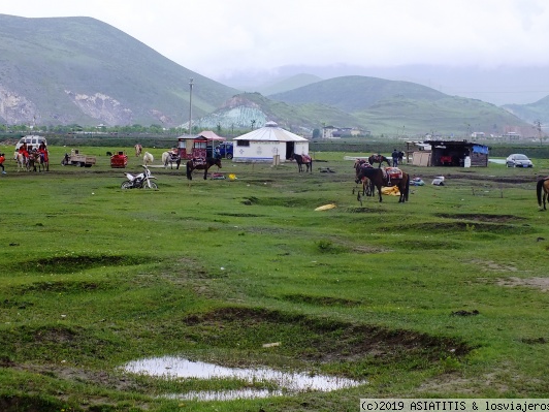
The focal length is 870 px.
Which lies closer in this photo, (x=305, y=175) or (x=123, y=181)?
(x=123, y=181)

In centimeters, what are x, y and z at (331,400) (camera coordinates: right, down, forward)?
(74, 250, 1115)

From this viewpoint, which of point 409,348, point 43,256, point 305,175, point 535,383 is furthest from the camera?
point 305,175

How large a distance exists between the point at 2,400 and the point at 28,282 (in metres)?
7.52

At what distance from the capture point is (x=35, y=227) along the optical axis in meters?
26.2

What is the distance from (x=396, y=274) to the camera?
20.5 m

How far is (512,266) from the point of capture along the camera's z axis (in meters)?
22.1

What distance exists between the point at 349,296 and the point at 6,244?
9643 mm

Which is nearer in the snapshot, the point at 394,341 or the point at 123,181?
the point at 394,341

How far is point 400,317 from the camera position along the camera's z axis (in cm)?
1603

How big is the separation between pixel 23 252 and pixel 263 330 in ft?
26.1

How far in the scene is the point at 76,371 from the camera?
1300cm

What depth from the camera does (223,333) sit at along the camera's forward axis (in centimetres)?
1582

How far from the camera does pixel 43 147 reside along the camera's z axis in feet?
196

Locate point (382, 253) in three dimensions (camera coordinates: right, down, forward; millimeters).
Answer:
(2984, 1314, 23971)

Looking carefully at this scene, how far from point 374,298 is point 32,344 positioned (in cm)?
728

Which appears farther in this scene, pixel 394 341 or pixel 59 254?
pixel 59 254

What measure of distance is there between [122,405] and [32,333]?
12.5 feet

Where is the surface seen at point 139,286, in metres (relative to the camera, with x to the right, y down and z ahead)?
(-2.87, 1.71, 18.41)

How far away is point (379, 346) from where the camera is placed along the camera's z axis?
14698 mm

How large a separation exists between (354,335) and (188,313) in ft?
11.1

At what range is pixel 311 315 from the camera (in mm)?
16301

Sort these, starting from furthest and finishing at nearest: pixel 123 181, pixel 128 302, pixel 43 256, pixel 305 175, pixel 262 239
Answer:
1. pixel 305 175
2. pixel 123 181
3. pixel 262 239
4. pixel 43 256
5. pixel 128 302
